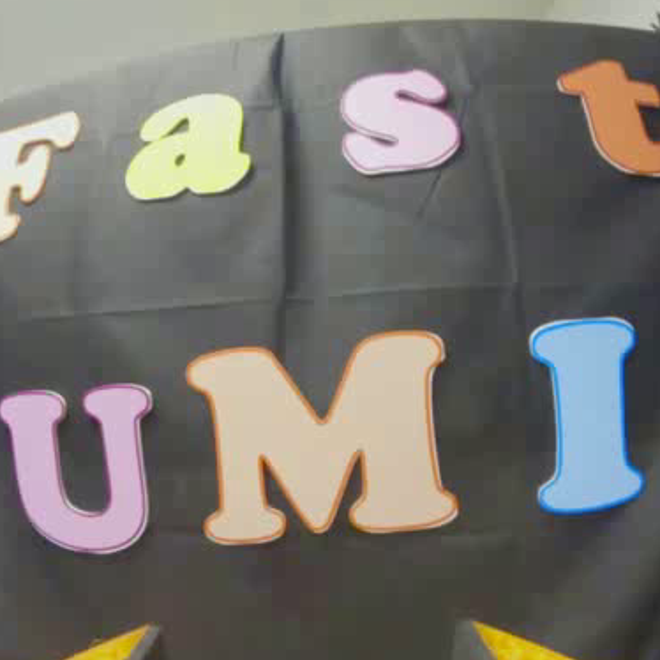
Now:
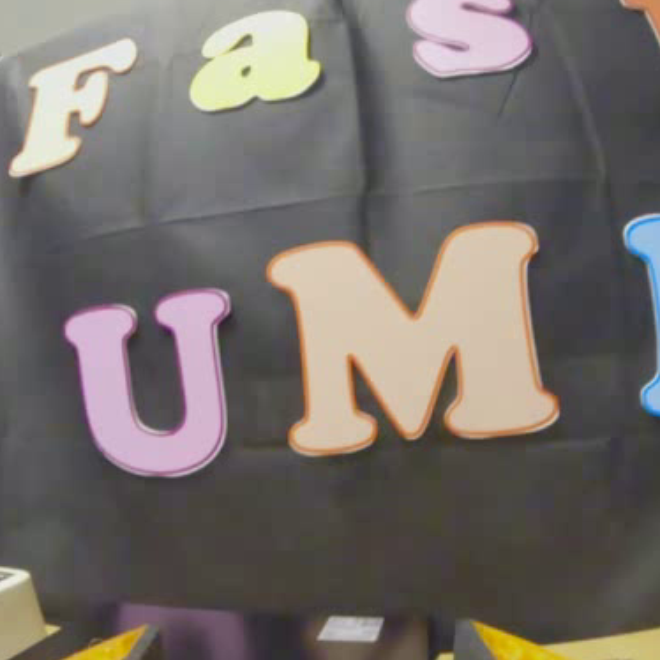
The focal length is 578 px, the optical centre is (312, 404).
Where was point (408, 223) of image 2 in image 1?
[322, 328]
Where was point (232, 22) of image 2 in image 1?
[171, 103]
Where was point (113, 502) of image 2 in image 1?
[45, 573]
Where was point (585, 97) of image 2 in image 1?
[506, 197]
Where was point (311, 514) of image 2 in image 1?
[226, 594]
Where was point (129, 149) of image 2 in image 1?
[65, 232]
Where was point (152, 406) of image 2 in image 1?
[80, 488]
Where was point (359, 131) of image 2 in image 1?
[282, 230]
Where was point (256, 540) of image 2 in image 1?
[174, 618]
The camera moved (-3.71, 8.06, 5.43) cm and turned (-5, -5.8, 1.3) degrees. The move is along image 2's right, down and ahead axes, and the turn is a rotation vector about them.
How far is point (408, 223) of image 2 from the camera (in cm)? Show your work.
Same point in image 1: (322, 328)
Lens distortion: too large to triangulate
Estimated depth ~ 71.3 cm
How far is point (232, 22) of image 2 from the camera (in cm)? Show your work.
Same point in image 1: (171, 103)
Lens distortion: too large to triangulate
Estimated depth ~ 79.0 cm
